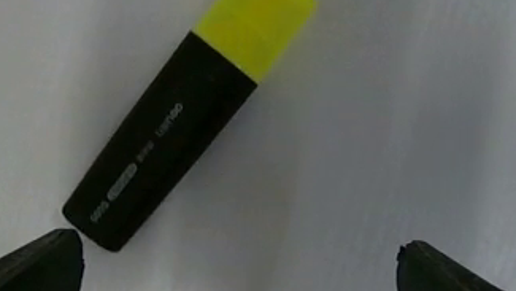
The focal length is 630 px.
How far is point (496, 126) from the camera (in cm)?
20.9
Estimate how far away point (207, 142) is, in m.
0.201
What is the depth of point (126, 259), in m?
0.213
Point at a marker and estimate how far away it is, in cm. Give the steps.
Pixel: (224, 58)
Edges: (154, 78), (219, 131)
Size in pixels = sqrt((219 - 154)^2 + (131 - 78)^2) = 84 px
Real size: about 2.6 cm
Distance from the camera = focal length * real size / size in pixels = 630 * 2.6 / 84 = 19.5 cm
